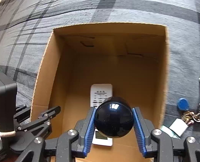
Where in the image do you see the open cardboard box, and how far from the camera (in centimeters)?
(44, 81), 21.1 centimeters

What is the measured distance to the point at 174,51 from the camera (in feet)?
0.760

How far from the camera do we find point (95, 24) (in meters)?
0.180

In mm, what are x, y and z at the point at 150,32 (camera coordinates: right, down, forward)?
(77, -77, 159)

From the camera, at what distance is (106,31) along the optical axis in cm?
18.8

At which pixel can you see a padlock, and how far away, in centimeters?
[194, 115], 19.1 centimeters

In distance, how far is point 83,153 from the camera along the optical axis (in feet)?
0.216

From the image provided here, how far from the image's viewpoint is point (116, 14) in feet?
0.981

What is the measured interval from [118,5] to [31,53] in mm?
351

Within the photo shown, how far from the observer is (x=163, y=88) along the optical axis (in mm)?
144

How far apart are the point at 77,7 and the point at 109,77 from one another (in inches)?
11.56

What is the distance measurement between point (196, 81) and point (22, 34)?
0.677 m

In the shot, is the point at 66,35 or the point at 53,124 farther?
the point at 53,124

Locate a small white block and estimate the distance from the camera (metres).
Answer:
[178, 127], 0.185 metres

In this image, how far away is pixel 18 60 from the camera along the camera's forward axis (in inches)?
15.78

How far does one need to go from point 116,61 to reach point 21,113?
9.35 inches

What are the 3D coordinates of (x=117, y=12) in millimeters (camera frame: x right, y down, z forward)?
(46, -203, 300)

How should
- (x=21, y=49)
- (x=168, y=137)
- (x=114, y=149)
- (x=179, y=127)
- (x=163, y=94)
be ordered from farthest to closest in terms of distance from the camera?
(x=21, y=49) > (x=114, y=149) > (x=179, y=127) > (x=163, y=94) > (x=168, y=137)

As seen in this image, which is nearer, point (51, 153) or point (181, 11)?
point (51, 153)

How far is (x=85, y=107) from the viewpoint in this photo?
10.62 inches
